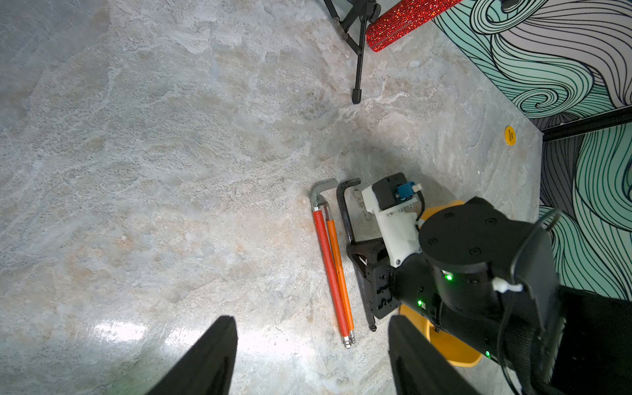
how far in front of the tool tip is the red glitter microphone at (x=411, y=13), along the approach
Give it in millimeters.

299

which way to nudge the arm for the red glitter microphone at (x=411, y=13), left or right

right

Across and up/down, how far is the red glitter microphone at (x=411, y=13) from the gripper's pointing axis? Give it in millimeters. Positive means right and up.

(130, 162)

